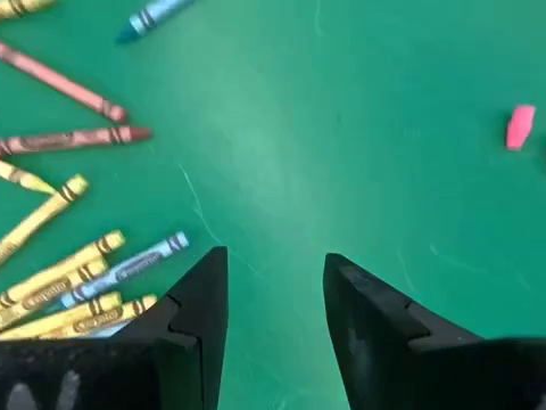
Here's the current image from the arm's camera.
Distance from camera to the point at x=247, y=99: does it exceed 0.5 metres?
No.
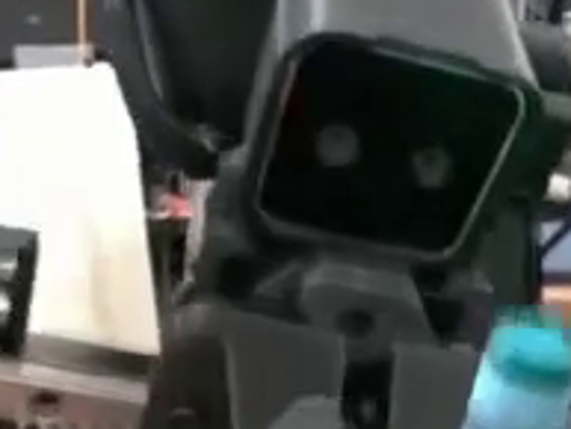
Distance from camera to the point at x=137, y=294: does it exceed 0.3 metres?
Yes.
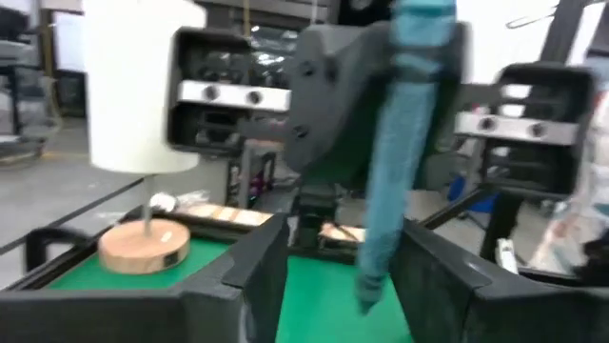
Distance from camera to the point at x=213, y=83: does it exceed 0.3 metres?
No.
